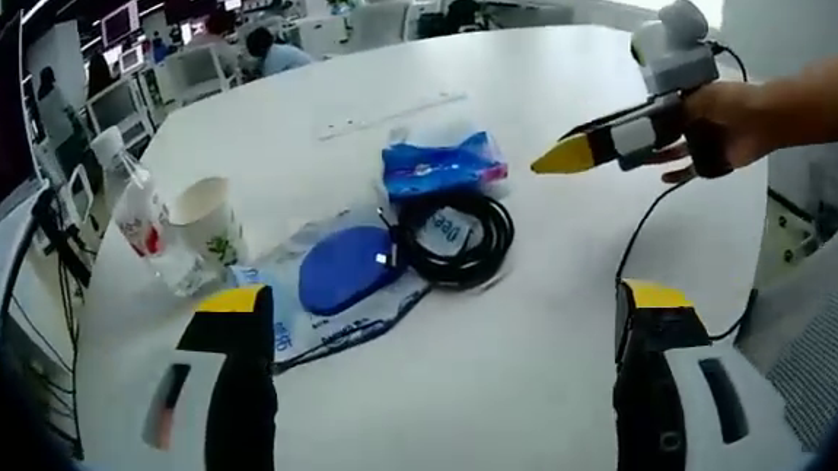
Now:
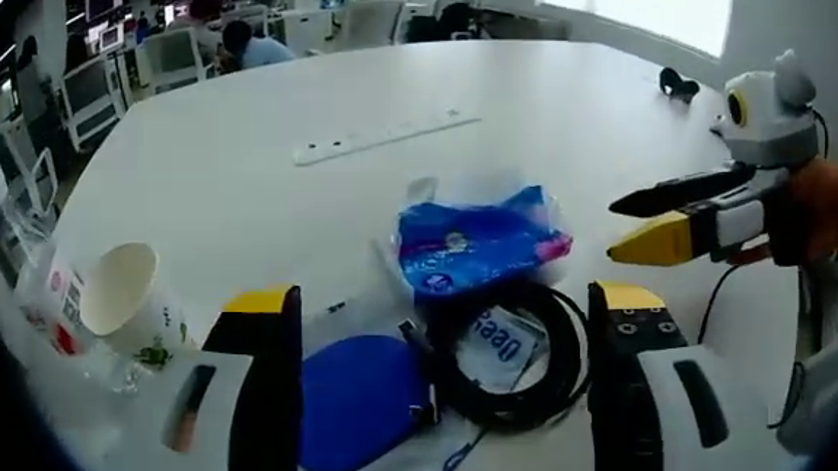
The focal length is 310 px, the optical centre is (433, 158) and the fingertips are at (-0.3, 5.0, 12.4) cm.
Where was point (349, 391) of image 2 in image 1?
[344, 257]
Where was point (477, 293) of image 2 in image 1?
[431, 195]
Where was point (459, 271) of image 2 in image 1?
[422, 184]
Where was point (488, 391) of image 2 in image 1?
[433, 253]
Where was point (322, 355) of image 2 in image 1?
[329, 239]
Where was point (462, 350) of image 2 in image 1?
[421, 234]
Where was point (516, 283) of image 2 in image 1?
[461, 190]
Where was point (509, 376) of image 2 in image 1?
[452, 250]
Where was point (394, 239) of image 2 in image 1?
[380, 167]
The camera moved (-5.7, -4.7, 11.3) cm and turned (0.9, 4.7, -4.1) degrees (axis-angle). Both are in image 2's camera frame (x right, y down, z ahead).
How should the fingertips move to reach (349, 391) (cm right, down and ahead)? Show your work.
Same point in image 1: (344, 257)
Lens distortion: too large to triangulate
Depth ≈ 13.4 cm
Right of the camera ≈ -4.8 cm
Down from the camera ≈ 13.2 cm
From the fingertips = (right, down, depth) - fingertips = (-4.8, 13.2, 13.4) - (-0.3, 5.0, 12.4) = (-4.5, 8.2, 1.0) cm
Is that point where the fingertips would close? no
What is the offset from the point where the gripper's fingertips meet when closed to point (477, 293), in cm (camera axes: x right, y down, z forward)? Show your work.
Same point in image 1: (431, 195)
Lens distortion: too large to triangulate
Depth ≈ 18.8 cm
Right of the camera ≈ 2.8 cm
Down from the camera ≈ 8.8 cm
From the fingertips = (right, down, depth) - fingertips = (2.8, 8.8, 18.8) - (-0.3, 5.0, 12.4) = (3.1, 3.8, 6.4) cm
Is that point where the fingertips would close? no
